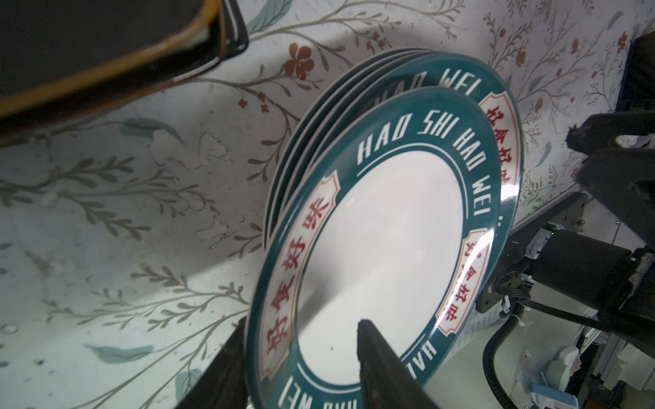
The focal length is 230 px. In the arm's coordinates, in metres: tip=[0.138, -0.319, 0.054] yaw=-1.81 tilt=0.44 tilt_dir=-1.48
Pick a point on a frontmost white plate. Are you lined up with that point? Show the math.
Frontmost white plate: at (383, 242)
Going straight down, the gripper lands at: (297, 318)
Error right in the picture ≈ 0.058 m
Error up in the picture ≈ 0.016 m
Picture right, in the arm's axes = (cos(yaw), sin(yaw)) = (cos(-1.81), sin(-1.81)) = (-0.237, -0.972)
Picture up, in the arm's axes = (-sin(yaw), cos(yaw)) = (0.972, -0.237)
Move = error right × picture right + error up × picture up = 0.058 × (-0.237, -0.972) + 0.016 × (0.972, -0.237) = (0.002, -0.060) m
Target = tip + move = (0.138, -0.319) + (0.002, -0.060) = (0.140, -0.379) m
Distance to move = √(0.002² + (-0.060)²) = 0.060 m
Lined up (within 0.02 m)? 0.060 ≥ 0.02, so no
